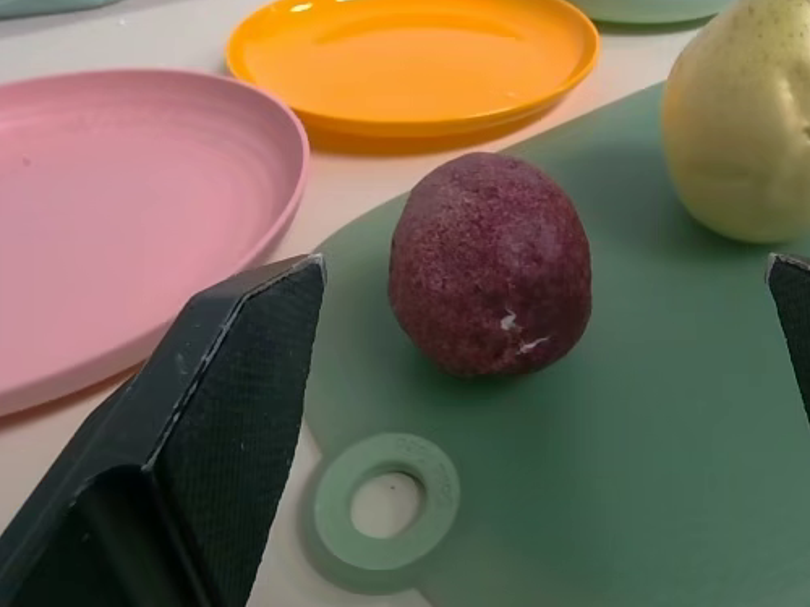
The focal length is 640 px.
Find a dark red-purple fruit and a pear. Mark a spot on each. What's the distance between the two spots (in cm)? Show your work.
Dark red-purple fruit: at (491, 250), depth ≈ 15.2 cm
Pear: at (778, 96), depth ≈ 18.2 cm
Difference in the image plane ≈ 9.2 cm
Depth difference = 18.2 − 15.2 = 3.0 cm
Distance = √(difference in the image plane² + depth difference²) = √(9.2² + 3.0²) = 9.7 cm
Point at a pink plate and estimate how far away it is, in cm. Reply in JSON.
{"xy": [130, 186], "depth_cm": 25.5}
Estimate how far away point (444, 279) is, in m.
0.153
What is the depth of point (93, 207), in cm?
24.4
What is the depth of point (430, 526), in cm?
14.6
